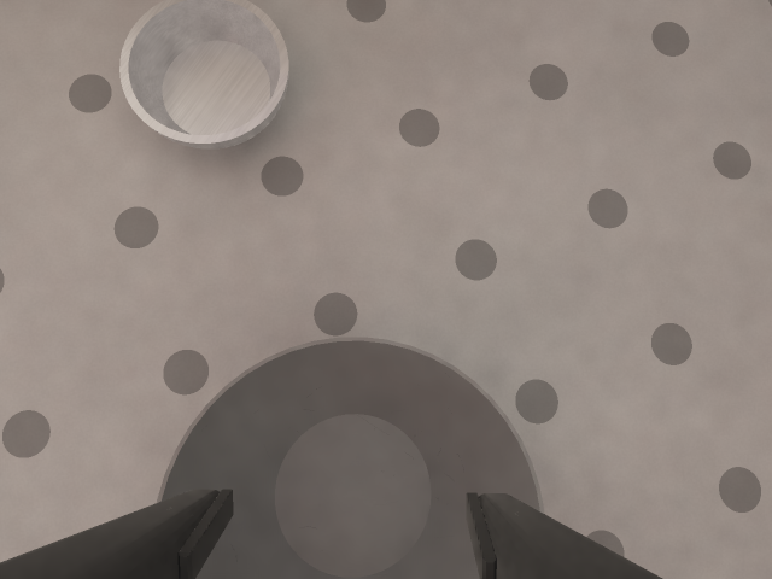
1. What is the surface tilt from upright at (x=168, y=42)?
27 degrees.
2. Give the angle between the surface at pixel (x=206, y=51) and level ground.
0 degrees.
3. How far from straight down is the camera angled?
10 degrees.
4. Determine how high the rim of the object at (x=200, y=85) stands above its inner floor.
0.6 inches.
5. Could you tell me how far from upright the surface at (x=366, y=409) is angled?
34 degrees.
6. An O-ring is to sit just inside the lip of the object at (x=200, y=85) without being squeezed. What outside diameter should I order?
1.9 inches.
